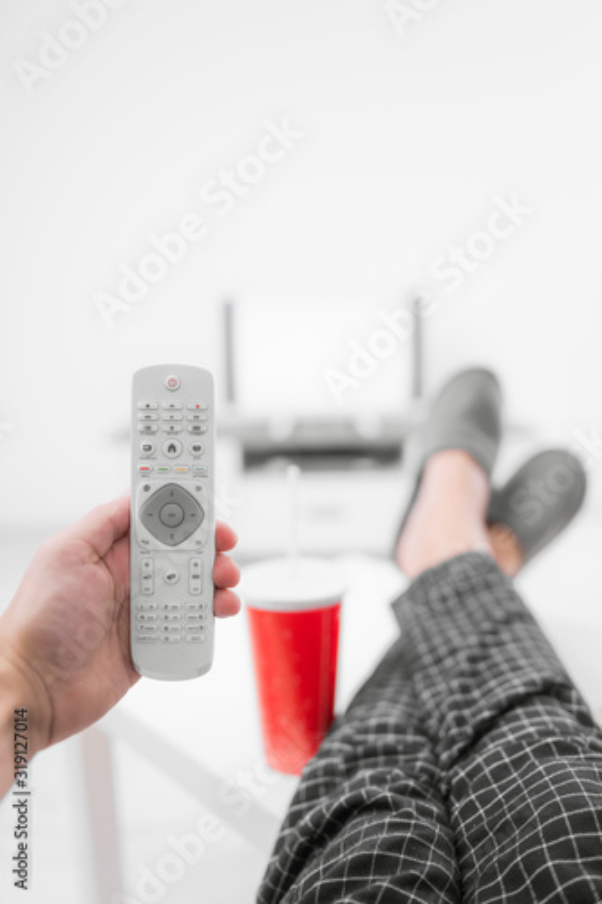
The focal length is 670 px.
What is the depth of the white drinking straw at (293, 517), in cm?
49.4
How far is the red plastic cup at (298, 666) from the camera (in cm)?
47.8
